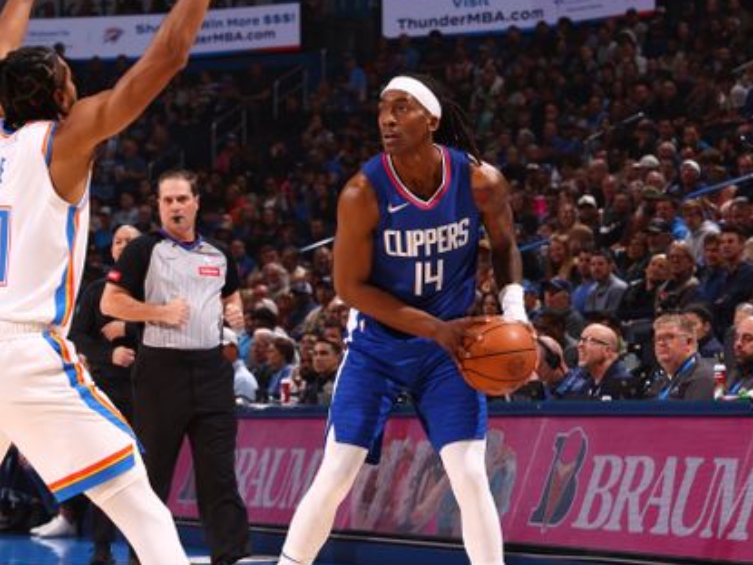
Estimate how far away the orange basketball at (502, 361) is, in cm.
668.0
